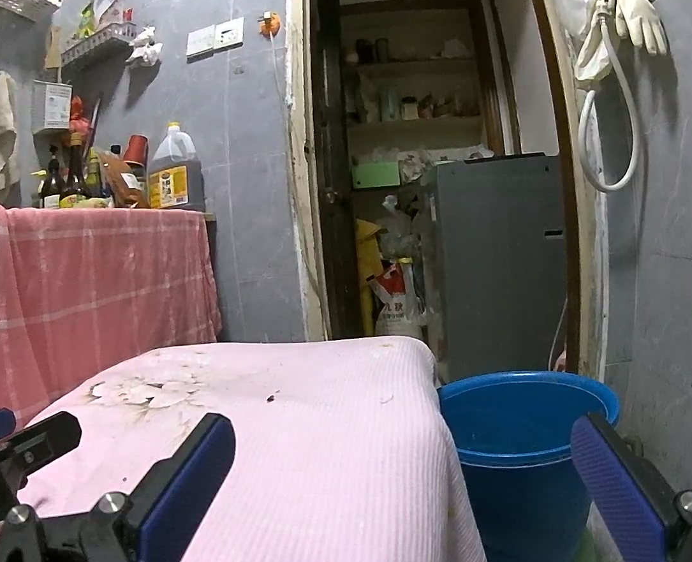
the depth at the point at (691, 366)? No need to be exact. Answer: 56 cm
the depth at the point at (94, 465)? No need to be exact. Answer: 24 cm
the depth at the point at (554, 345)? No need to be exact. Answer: 122 cm
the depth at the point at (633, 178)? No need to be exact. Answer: 76 cm
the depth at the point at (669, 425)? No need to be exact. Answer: 62 cm
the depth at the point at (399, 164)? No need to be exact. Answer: 206 cm
